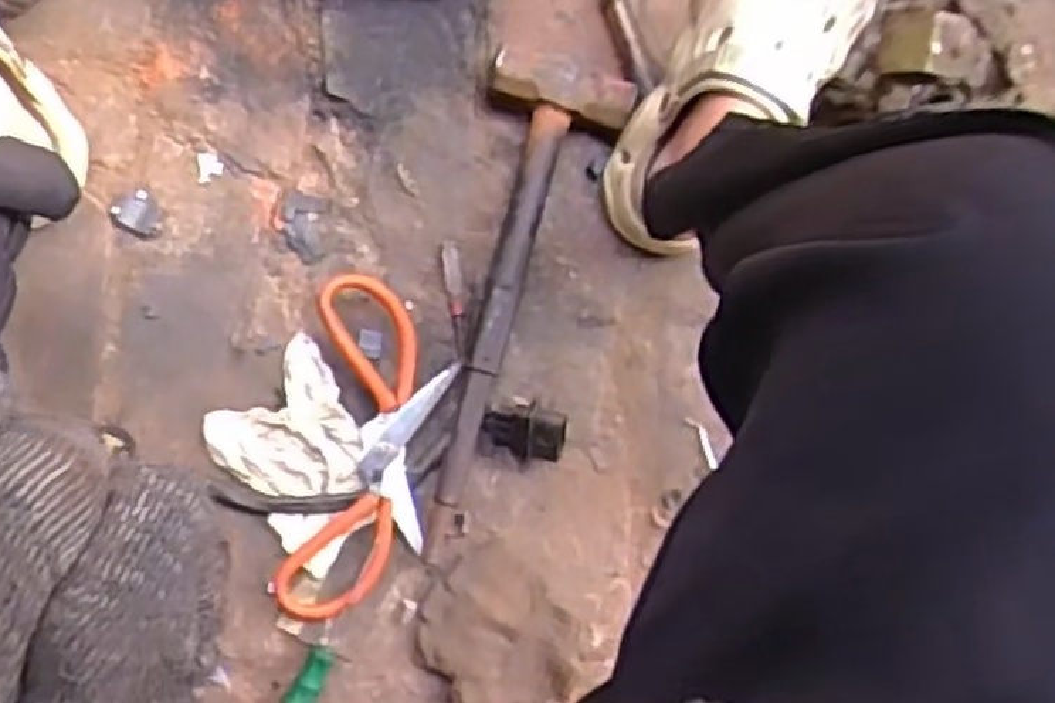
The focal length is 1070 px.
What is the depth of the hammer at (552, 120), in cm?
71.9
